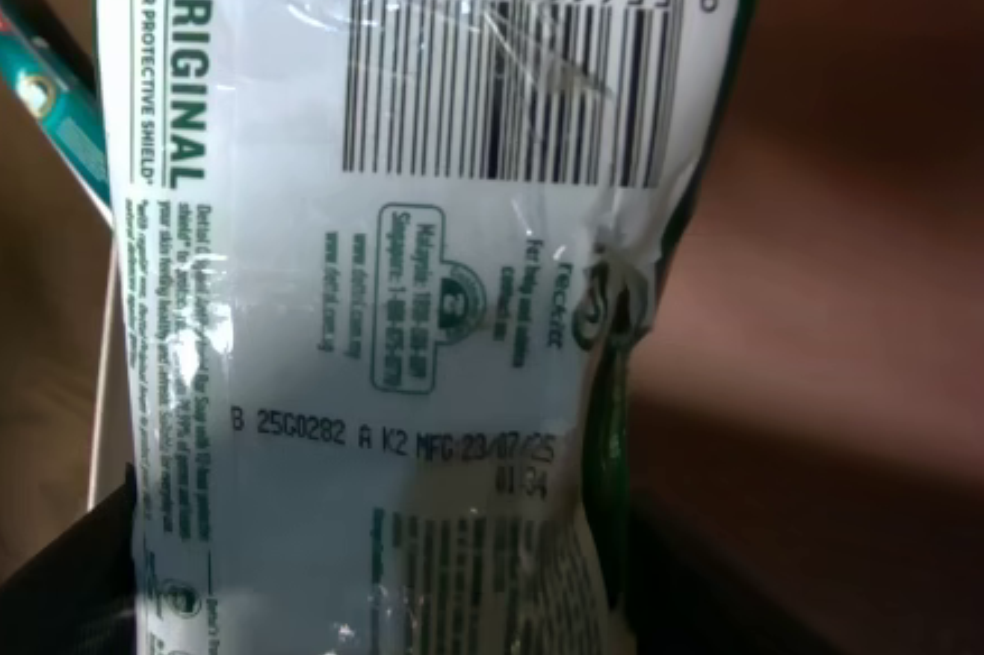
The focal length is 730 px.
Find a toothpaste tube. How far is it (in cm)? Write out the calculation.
Location: (45, 86)
Edge pixels: (20, 100), (65, 67)
Span in pixels = √((65 - 20)² + (100 - 67)²) = 56 px
True span ≈ 2.1 cm
Distance from the camera = focal length · true span / span in pixels = 730 · 2.1 / 56 = 27.4 cm
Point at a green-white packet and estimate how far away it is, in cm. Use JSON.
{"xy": [409, 117], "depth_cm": 5.8}
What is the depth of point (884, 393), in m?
0.157
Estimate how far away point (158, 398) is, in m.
0.063
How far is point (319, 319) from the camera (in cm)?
6.1
